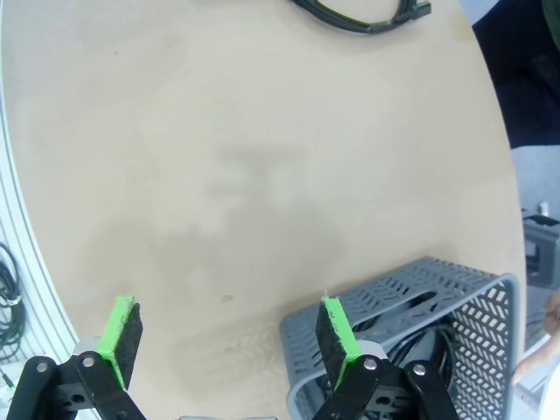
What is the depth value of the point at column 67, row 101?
26.9 cm

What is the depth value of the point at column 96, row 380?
6.9 cm

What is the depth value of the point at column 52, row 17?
25.0 cm

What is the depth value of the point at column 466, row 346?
32.5 cm

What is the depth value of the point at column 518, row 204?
36.1 cm

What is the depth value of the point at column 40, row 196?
27.4 cm

